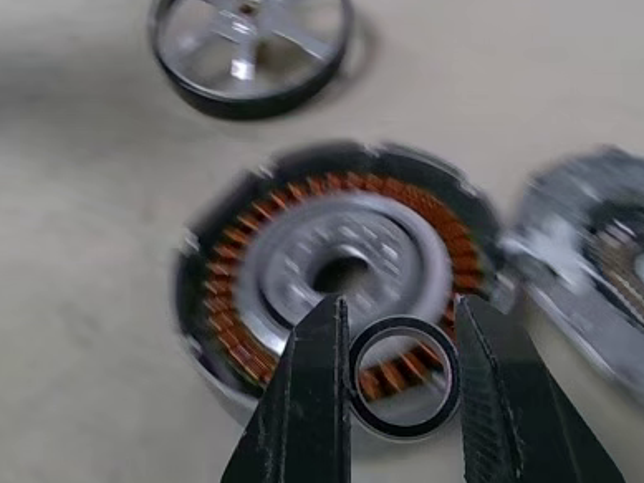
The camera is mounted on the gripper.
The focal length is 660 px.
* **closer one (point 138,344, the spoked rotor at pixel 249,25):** point 138,344
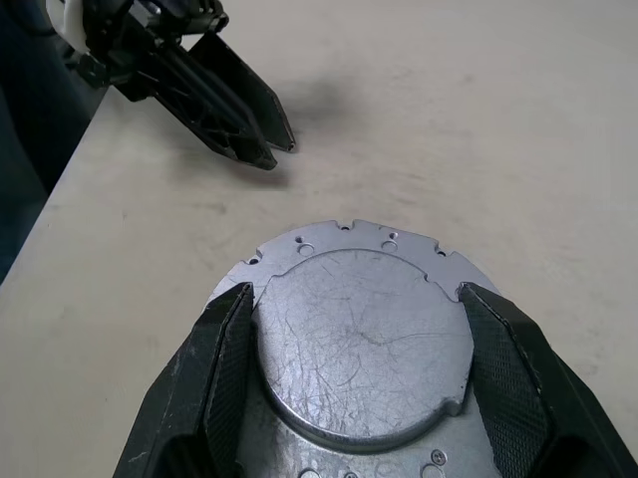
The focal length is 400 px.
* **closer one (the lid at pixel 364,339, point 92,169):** lid at pixel 364,339
